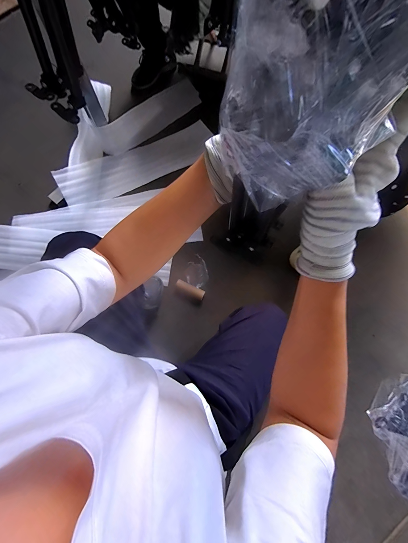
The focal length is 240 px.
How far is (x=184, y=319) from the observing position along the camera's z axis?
0.856 metres

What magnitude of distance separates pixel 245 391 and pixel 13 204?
4.564 ft

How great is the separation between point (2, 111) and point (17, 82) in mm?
153

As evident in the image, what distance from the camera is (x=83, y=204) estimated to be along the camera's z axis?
932mm

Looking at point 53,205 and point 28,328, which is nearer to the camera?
point 28,328

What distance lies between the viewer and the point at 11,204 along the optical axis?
1201 millimetres

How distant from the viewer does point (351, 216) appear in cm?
16.5

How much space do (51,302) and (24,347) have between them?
0.041 meters

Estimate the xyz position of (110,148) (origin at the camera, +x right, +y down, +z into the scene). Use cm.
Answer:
(-36.9, -48.4, 93.8)

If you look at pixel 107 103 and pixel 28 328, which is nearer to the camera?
pixel 28 328

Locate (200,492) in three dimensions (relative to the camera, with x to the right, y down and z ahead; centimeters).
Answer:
(-0.3, 16.4, 17.7)

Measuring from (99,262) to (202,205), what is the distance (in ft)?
0.427

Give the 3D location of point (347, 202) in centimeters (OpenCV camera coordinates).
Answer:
(9.5, -4.6, 15.9)

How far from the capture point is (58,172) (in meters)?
0.869

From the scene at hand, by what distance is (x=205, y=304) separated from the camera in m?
0.851

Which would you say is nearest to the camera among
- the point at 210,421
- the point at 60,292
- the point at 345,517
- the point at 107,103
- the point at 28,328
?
the point at 28,328

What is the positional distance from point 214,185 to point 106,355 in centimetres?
20.6

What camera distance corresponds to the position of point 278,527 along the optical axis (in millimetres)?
169

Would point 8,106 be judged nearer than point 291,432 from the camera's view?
No

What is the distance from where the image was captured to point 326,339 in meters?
0.224

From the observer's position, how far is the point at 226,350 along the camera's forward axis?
55.0 centimetres

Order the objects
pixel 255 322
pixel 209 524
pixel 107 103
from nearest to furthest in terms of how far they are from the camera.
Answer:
pixel 209 524, pixel 255 322, pixel 107 103
